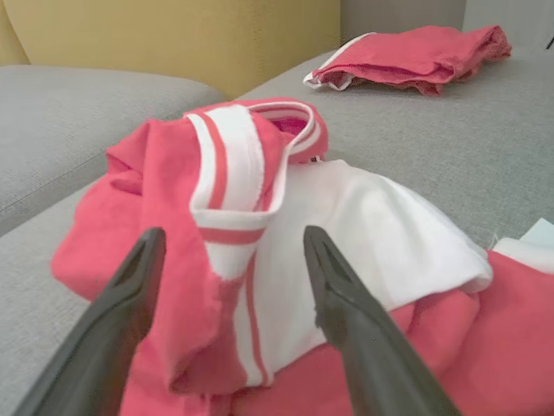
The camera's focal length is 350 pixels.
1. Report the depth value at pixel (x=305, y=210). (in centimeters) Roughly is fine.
about 15 cm
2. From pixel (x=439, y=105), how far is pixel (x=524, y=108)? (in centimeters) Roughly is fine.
about 6 cm
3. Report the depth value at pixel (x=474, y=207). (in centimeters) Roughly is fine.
about 21 cm
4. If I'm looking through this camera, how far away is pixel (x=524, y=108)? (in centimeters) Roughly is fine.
about 31 cm
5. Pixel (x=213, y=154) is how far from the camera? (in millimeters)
about 106 mm
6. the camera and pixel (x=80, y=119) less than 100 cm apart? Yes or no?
yes
